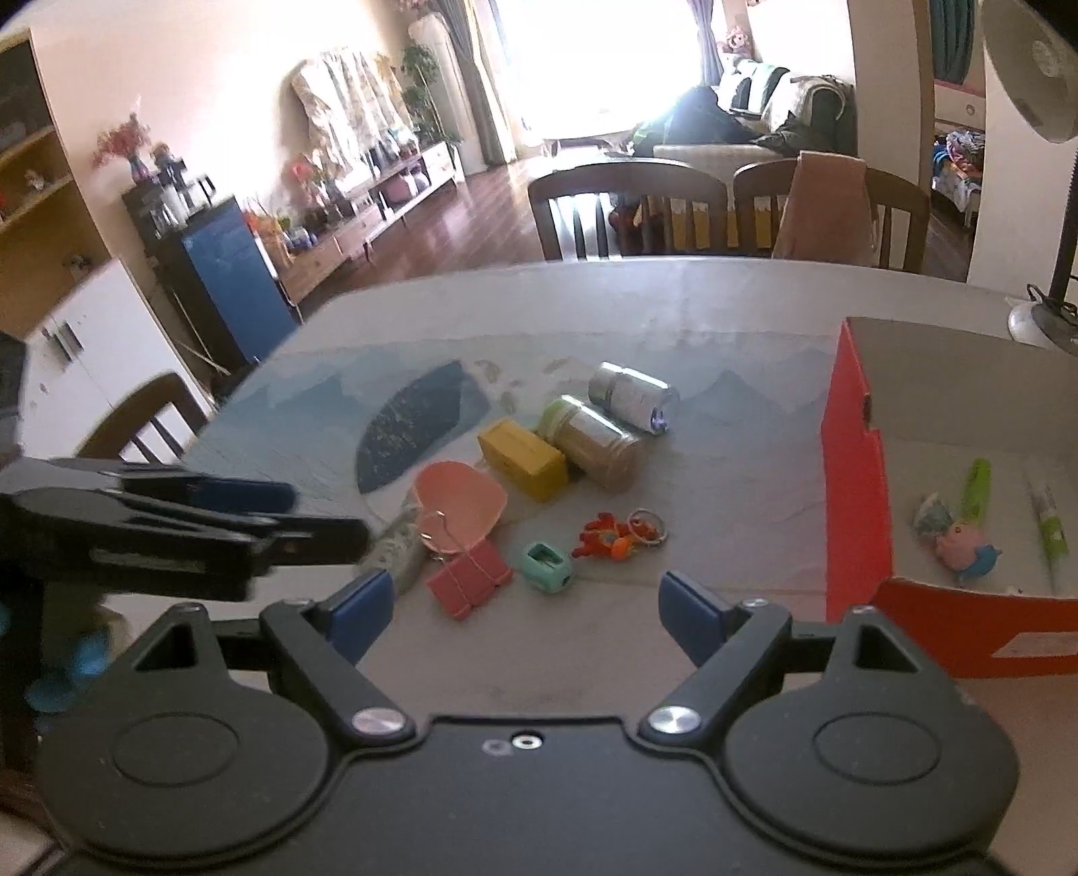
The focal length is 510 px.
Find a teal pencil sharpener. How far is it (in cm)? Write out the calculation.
Position in the image: (548, 567)
Endpoints: (522, 556), (569, 579)
Apparent size = √((569 - 522)² + (579 - 556)²) = 52 px
Real size ≈ 3.4 cm
Distance from the camera = focal length × real size / apparent size = 510 × 3.4 / 52 = 33.3 cm
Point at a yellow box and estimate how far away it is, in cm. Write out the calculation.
Position in the image: (514, 451)
Endpoints: (486, 429), (562, 487)
Apparent size = √((562 - 486)² + (487 - 429)²) = 96 px
Real size ≈ 7.6 cm
Distance from the camera = focal length × real size / apparent size = 510 × 7.6 / 96 = 40.4 cm
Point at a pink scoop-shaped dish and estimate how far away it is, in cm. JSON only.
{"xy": [465, 494], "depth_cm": 36.5}
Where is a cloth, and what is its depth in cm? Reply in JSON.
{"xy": [829, 211], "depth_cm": 79.5}
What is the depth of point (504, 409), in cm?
46.3
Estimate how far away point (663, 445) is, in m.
0.387
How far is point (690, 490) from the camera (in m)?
0.351
